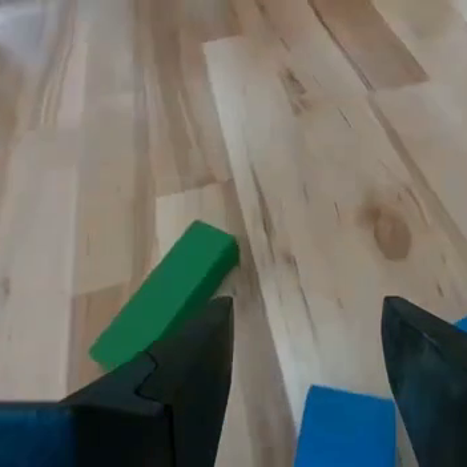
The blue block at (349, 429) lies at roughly 139 millimetres from the camera.
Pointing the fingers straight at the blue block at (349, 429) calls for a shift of 15 millimetres right and 49 millimetres down.
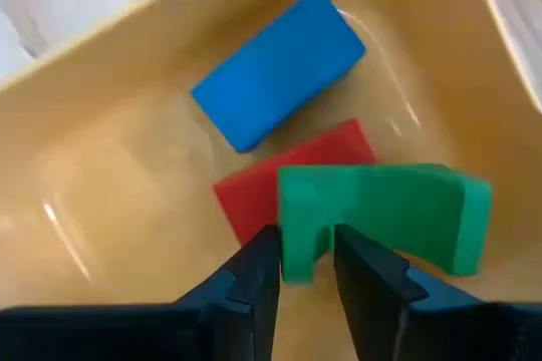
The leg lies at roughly 105 millimetres from the camera.
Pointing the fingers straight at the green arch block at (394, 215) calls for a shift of 28 millimetres right and 7 millimetres up.
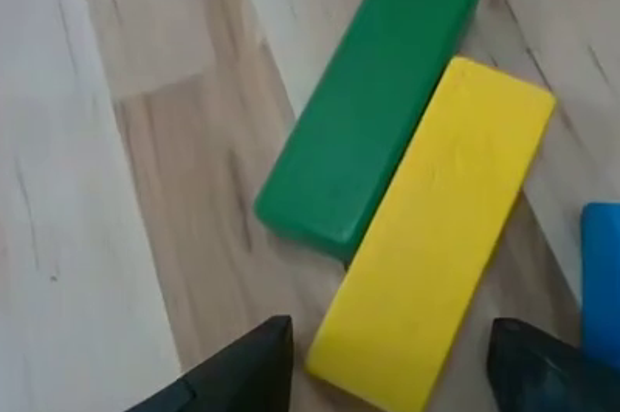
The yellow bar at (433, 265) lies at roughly 94 millimetres from the camera.
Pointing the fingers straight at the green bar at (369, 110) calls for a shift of 7 millimetres left and 48 millimetres up.
